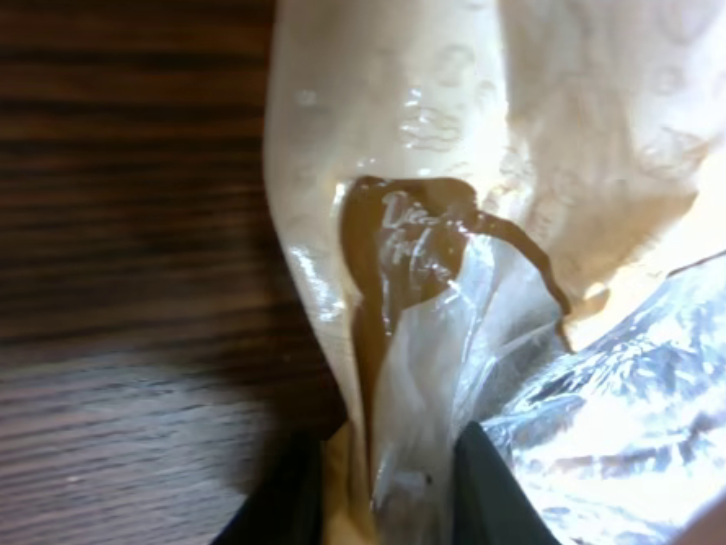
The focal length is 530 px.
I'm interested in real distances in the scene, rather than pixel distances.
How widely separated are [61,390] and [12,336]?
0.012 m

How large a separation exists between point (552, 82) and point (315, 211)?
3.8 cm

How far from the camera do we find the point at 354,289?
0.259ft

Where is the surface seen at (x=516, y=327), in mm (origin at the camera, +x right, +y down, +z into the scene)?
(26, 9, 90)

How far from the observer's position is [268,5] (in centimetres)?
6.2

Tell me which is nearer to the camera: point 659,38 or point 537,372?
point 659,38

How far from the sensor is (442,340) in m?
0.083

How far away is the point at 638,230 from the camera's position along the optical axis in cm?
9.0

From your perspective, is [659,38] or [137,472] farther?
[137,472]

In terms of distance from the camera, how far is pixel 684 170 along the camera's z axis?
8.7 cm

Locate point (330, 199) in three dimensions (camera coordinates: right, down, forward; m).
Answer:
(-0.004, -0.010, 0.073)

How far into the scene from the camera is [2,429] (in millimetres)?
83

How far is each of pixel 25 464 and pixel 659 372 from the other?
0.122m

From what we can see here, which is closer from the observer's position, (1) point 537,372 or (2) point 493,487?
(2) point 493,487

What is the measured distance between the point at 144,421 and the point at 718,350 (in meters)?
0.119

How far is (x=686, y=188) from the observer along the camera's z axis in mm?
89

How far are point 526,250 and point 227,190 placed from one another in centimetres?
4.7

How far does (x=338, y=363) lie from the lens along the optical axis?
84 millimetres

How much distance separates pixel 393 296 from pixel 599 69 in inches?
1.71

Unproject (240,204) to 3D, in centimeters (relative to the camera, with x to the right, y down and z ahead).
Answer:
(-1.7, -0.9, 7.4)

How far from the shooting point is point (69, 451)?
3.49 inches
